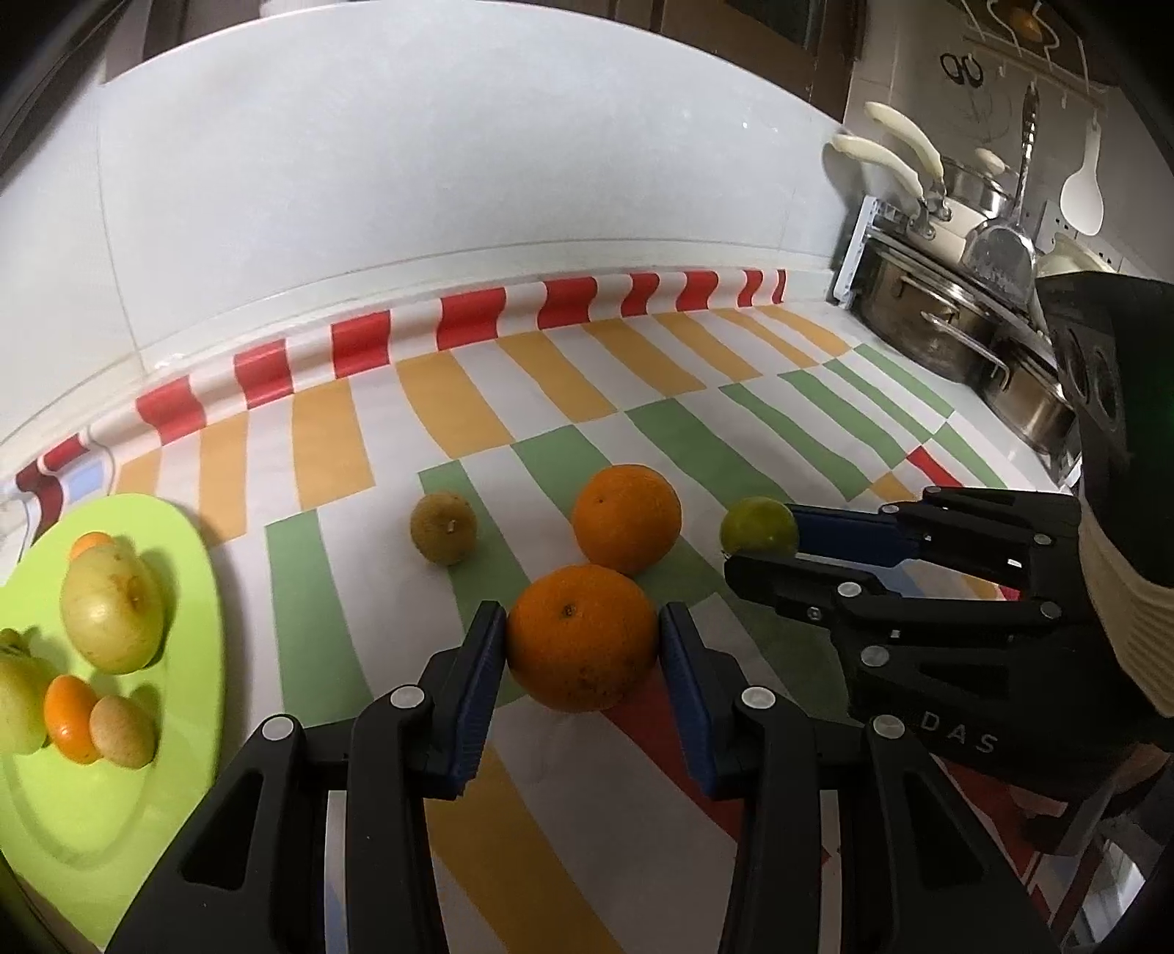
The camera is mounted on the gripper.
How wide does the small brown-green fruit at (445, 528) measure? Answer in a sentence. The width of the small brown-green fruit at (445, 528) is 26 mm.
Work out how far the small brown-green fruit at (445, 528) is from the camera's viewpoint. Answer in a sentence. The small brown-green fruit at (445, 528) is at a depth of 156 mm.
